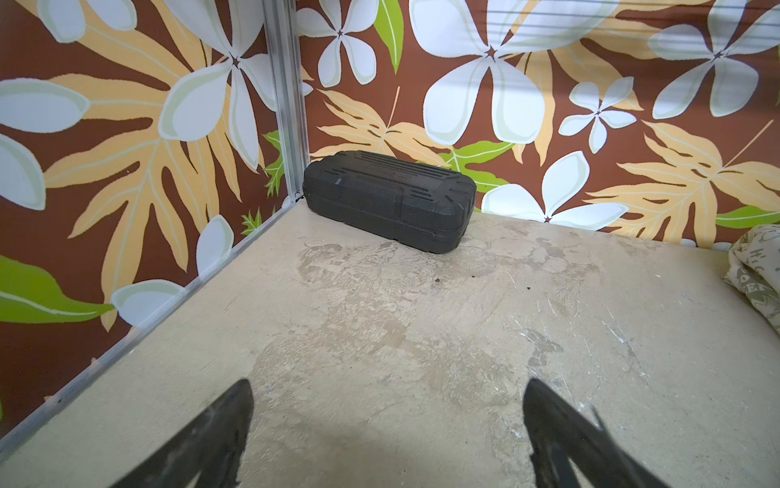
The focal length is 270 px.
Question: Gripper aimed at the black case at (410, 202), within 1.8 centimetres?
Answer: nope

Question: How far should the end effector advance along its axis to be level with the black case (centimetres)? Leave out the unit.
Answer: 26

